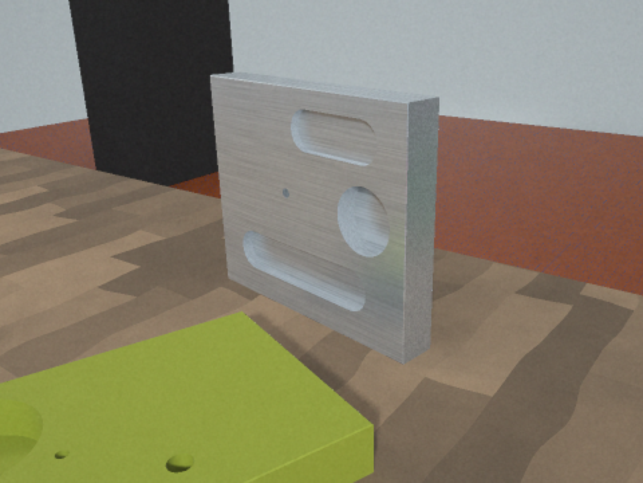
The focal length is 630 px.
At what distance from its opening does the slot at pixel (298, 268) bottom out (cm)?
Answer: 0.7
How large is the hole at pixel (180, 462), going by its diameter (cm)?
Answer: 0.9
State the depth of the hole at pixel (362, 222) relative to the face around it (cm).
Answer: 1.1
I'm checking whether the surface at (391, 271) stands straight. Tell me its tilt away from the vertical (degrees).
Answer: 0
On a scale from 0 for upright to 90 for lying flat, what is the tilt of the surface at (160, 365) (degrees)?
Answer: 90
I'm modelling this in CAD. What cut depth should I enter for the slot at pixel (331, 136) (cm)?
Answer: 0.5
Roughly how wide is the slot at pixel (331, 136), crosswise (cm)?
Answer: 2.1
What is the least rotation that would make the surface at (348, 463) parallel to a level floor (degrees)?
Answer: 90
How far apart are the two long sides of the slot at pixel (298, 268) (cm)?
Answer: 2.3
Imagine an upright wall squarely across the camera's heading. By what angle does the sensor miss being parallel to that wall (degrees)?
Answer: 21
